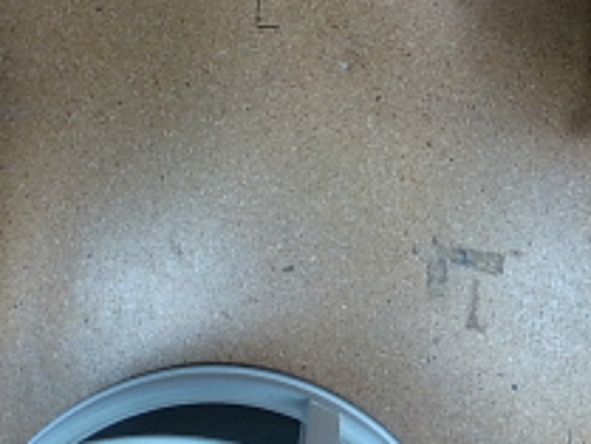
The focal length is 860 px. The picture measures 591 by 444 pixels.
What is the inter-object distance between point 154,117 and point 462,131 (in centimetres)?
18.5

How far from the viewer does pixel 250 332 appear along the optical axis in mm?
521

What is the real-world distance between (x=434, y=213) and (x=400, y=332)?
0.240ft

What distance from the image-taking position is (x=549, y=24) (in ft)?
1.658

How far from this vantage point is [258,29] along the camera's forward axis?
517 millimetres

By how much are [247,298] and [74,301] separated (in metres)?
0.102

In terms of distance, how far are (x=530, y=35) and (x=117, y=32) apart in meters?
0.247

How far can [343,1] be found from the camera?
1.684 ft

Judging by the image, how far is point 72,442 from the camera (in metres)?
0.481

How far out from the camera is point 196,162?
1.709ft

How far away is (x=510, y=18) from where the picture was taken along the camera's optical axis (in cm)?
50.7

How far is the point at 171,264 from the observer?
1.716 ft

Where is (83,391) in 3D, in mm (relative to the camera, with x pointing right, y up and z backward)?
(-125, -100, -528)

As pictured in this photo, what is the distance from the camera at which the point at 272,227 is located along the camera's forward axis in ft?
1.701

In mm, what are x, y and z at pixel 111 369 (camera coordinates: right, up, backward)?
(-108, -87, -526)

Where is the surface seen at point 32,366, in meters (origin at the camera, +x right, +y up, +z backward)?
(-0.155, -0.085, -0.529)

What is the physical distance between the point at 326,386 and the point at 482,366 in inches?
3.64

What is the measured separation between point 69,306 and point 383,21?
253 mm
